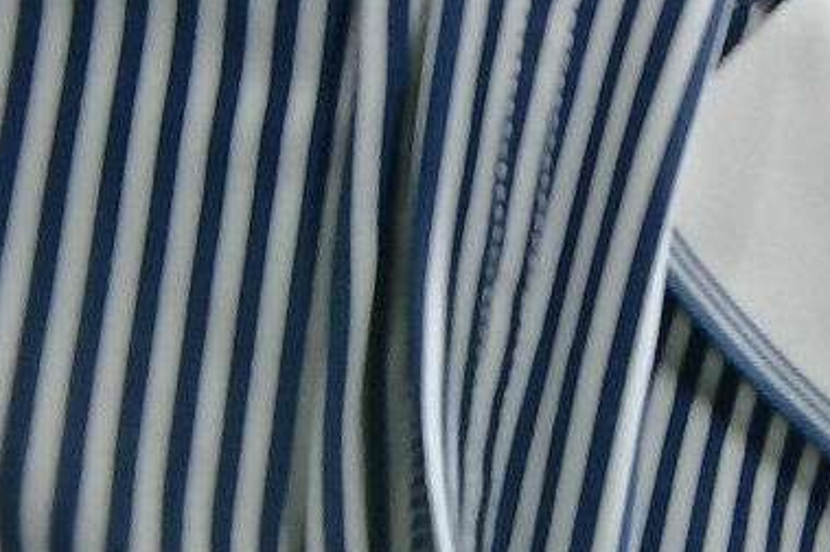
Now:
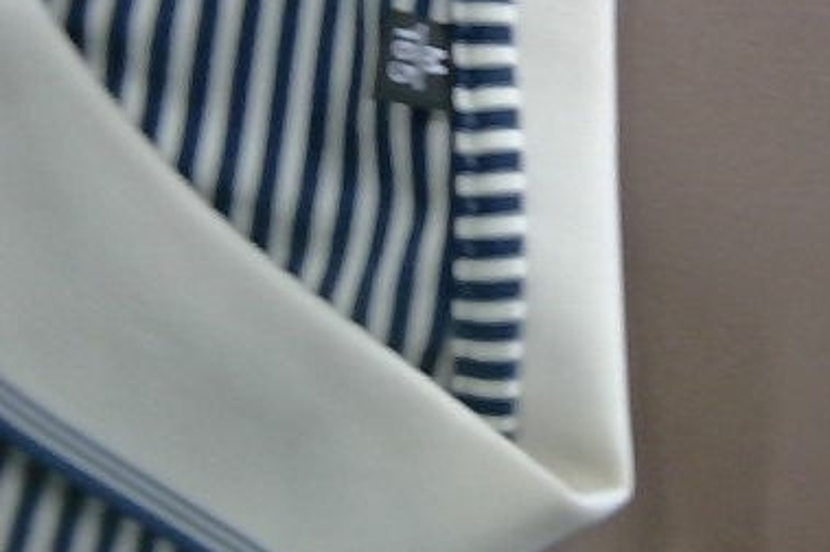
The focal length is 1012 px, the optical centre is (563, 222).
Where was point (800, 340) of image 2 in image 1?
out of view
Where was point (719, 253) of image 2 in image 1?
out of view
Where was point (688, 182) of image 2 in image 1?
out of view
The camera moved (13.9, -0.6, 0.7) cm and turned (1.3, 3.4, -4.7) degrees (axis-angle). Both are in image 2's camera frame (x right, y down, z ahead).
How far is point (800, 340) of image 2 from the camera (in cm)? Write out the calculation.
In image 1: out of view, so can't triangulate
Estimated depth ≈ 19.2 cm
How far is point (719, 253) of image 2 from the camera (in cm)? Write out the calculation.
In image 1: out of view, so can't triangulate
Estimated depth ≈ 18.7 cm
